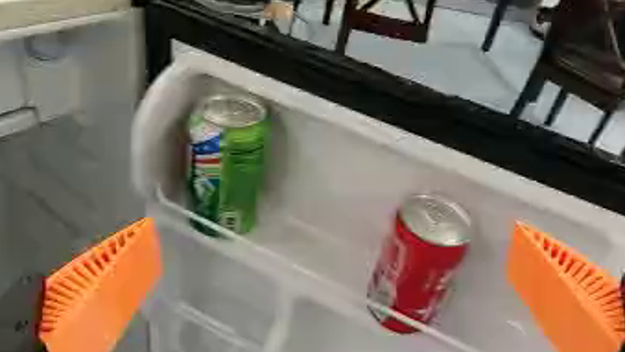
Operator: To pass between the red can at (x=423, y=253) and the green can at (x=231, y=122) without going around either, which side of the green can at (x=231, y=122) should the fingers skim past, right or left?
Robot: Right
Operator: In standard image pixel coordinates, would the check x(the green can at (x=231, y=122)) > x(the red can at (x=423, y=253)) pass?
Robot: No
